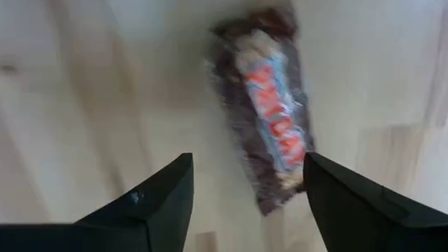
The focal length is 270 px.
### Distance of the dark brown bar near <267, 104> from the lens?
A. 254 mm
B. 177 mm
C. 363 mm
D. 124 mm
D

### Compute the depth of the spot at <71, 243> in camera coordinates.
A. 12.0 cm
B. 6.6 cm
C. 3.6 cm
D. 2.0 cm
C

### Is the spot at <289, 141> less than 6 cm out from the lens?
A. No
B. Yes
A

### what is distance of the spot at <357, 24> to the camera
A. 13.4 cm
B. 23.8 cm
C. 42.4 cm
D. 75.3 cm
A

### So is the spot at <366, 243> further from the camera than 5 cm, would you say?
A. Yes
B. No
A

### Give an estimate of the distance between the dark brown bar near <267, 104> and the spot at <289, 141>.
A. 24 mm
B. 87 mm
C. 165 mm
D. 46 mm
A

